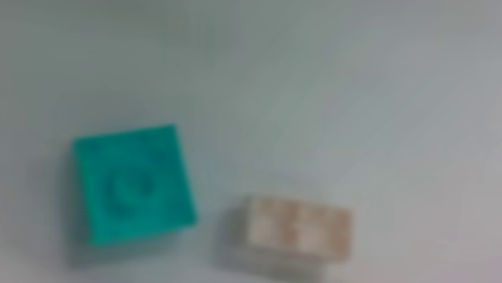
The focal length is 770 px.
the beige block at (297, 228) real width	1.6 centimetres
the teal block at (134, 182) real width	3.1 centimetres
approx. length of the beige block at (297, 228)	3.1 centimetres
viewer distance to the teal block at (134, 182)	22.7 centimetres
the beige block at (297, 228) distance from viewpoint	22.7 centimetres
